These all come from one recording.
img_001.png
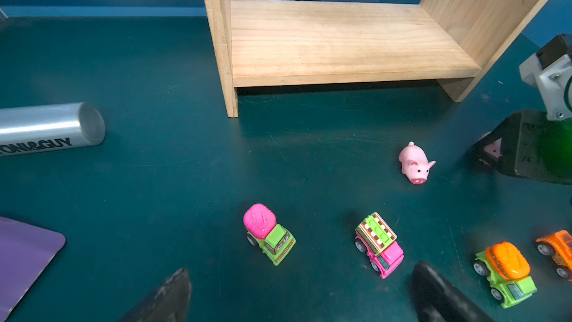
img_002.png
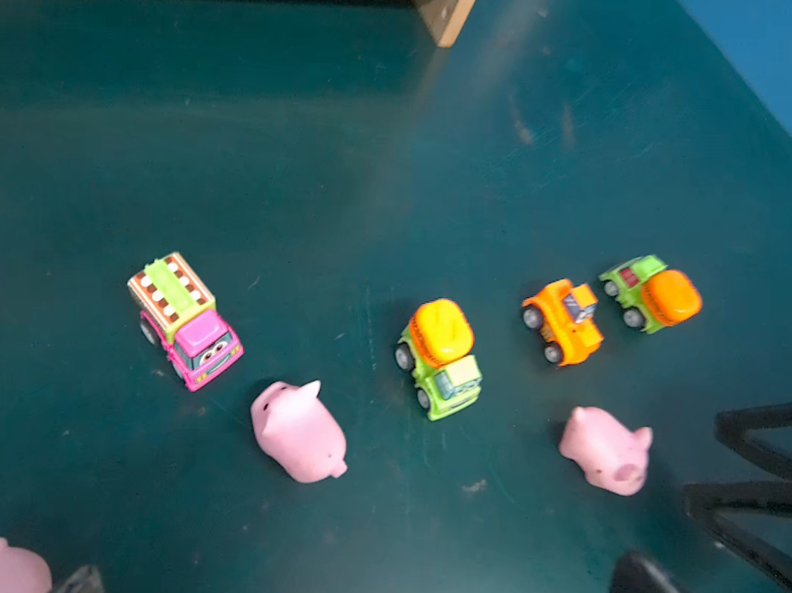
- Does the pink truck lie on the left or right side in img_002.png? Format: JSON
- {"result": "left"}
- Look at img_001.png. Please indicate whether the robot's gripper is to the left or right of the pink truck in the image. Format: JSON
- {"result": "left"}
